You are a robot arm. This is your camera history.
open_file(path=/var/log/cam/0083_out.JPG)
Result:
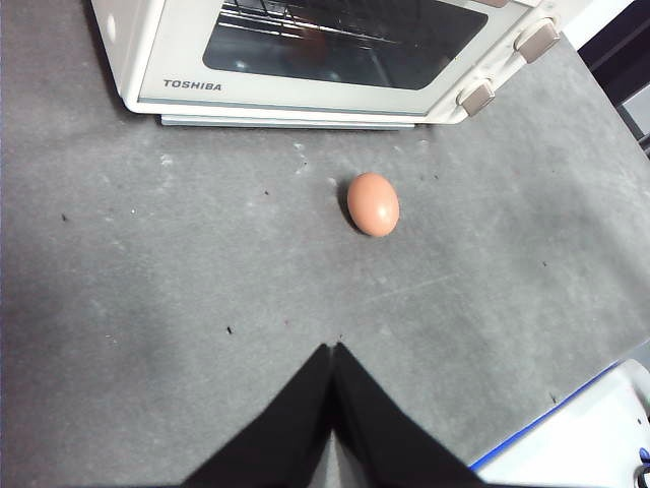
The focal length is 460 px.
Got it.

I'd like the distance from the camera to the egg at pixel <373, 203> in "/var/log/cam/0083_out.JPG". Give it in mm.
Roughly 395 millimetres.
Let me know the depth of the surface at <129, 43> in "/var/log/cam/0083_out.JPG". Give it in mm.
I'd estimate 278 millimetres.
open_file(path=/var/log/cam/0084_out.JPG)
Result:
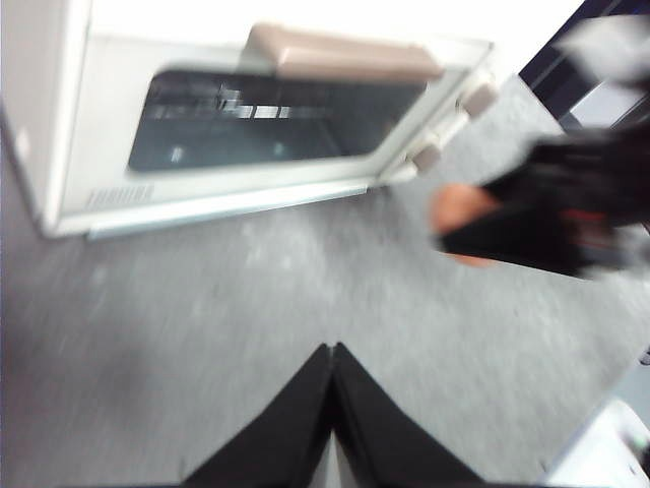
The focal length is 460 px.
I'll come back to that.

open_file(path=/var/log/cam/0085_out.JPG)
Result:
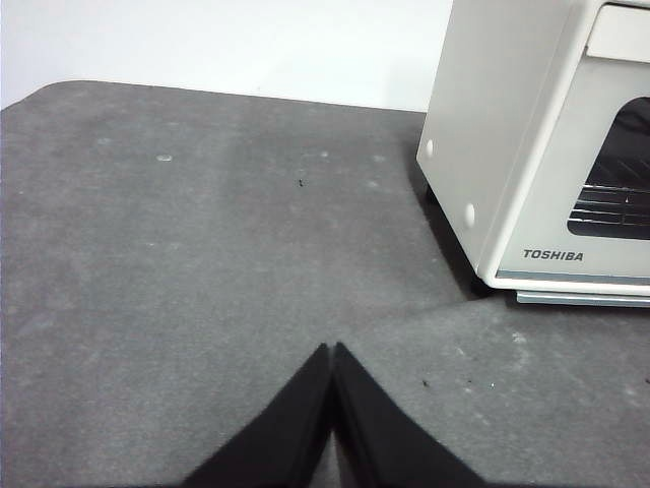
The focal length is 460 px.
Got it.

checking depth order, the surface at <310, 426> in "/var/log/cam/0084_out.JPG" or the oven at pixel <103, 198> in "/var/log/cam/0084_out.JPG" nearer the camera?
The surface at <310, 426> in "/var/log/cam/0084_out.JPG" is the nearer one.
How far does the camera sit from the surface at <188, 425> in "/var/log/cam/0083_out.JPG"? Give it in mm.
Its depth is about 270 millimetres.
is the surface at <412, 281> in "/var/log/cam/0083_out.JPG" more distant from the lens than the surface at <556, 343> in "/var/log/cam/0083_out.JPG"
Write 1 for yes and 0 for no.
0
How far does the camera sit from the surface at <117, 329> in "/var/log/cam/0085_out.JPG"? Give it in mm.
Around 276 millimetres.
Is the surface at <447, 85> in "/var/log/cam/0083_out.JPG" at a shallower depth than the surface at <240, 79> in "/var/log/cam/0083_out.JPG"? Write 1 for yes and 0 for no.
0
